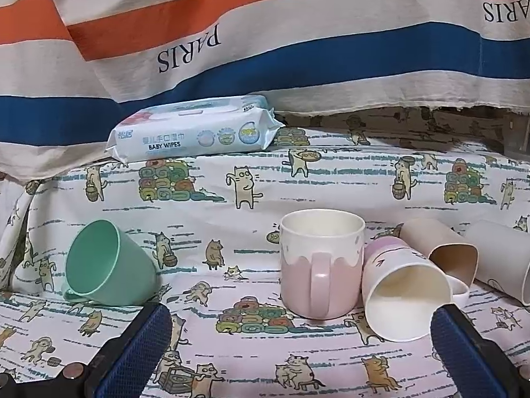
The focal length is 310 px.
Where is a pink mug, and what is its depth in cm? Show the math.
Location: (321, 241)
Edge pixels: (281, 261), (361, 266)
Apparent size = √((361 − 281)² + (266 − 261)²) = 80 px
Actual size ≈ 7.4 cm
Distance from the camera = focal length × actual size / apparent size = 310 × 7.4 / 80 = 28.7 cm
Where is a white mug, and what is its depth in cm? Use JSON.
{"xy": [514, 259], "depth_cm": 27.2}
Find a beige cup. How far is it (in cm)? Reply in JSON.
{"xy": [430, 236], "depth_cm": 33.1}
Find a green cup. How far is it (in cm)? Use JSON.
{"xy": [100, 257], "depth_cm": 31.3}
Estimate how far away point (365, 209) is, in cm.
37.7
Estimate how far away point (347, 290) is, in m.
0.279
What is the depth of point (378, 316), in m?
0.271
